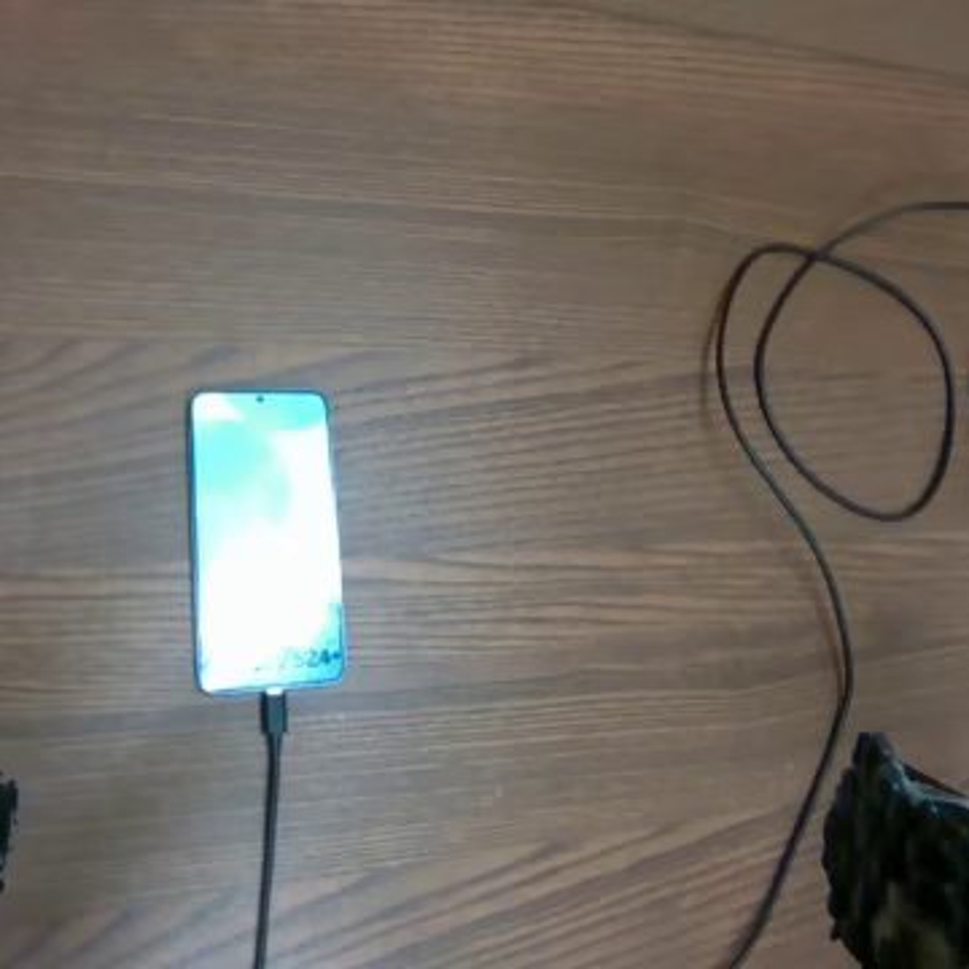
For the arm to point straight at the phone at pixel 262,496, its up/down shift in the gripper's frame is 13.7 cm down.
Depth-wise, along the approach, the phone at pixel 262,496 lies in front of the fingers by 34.3 cm.
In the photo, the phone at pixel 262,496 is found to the left of the gripper.
